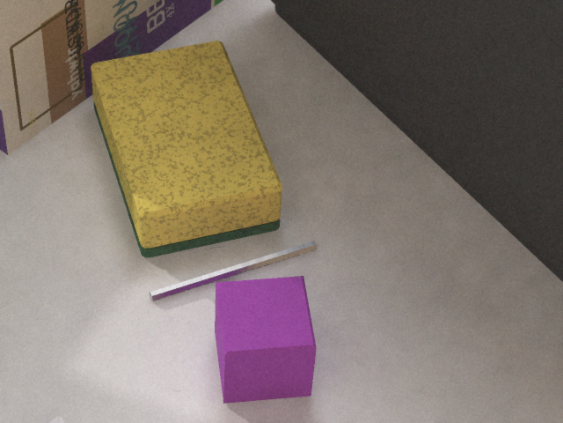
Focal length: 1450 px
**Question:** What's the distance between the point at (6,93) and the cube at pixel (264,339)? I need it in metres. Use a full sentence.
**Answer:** A straight line from the point at (6,93) to the cube at pixel (264,339) would be 0.179 m long.

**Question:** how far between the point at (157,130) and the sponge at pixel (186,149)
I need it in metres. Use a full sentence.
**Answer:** The Euclidean distance from the point at (157,130) to the sponge at pixel (186,149) measures 0.018 m.

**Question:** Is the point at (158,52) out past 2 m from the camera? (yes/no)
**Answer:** no

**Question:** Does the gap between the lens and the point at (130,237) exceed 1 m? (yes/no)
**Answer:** no

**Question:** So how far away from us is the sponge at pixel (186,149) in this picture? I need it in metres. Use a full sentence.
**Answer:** The scene depth at the sponge at pixel (186,149) is 0.665 m.

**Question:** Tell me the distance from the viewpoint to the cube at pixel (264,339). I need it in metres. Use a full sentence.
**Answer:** From where the picture was taken, the cube at pixel (264,339) is about 0.590 m away.

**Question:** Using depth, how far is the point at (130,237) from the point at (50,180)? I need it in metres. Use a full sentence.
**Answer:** distance from the point at (130,237) to the point at (50,180) is roughly 0.052 m

